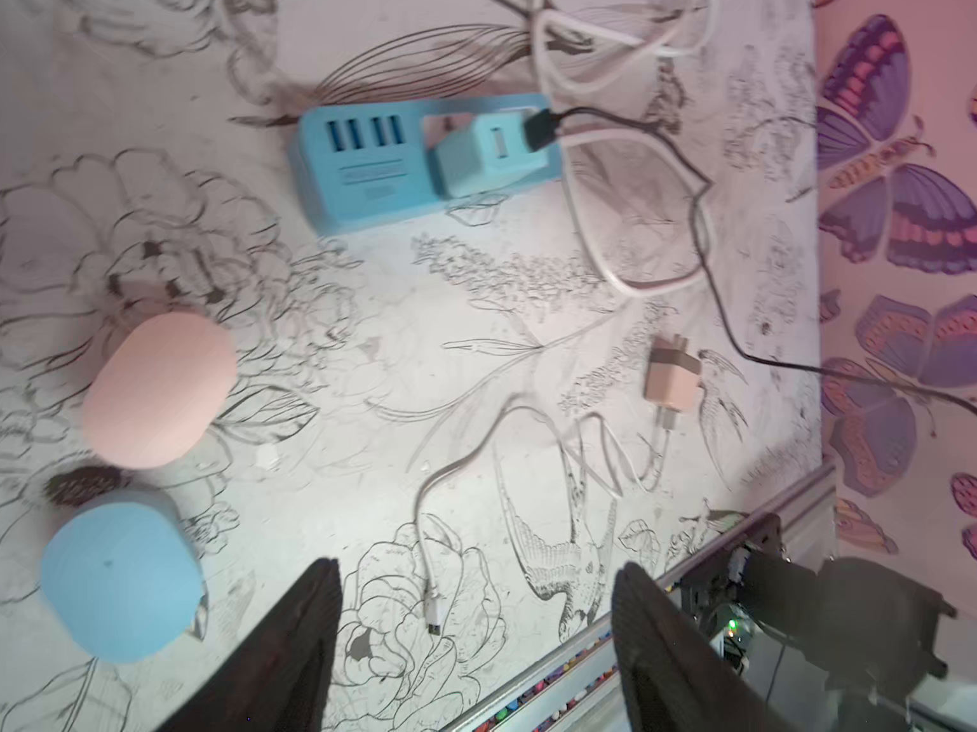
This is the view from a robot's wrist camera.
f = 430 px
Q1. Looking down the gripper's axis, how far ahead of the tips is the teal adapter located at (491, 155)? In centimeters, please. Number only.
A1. 13.9

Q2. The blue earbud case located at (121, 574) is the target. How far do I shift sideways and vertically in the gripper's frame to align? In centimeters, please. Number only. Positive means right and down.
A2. [-13.2, 5.4]

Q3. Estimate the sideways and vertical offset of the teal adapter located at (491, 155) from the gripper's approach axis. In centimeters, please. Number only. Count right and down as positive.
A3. [0.5, -7.2]

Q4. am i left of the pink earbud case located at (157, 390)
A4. nope

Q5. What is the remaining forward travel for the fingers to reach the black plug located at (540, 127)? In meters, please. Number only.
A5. 0.146

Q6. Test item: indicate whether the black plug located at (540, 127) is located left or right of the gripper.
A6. right

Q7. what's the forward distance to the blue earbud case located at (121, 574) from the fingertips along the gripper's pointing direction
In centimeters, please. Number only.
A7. 4.2

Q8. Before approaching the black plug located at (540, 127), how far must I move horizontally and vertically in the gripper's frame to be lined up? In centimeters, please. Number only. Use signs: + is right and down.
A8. [2.7, -8.2]

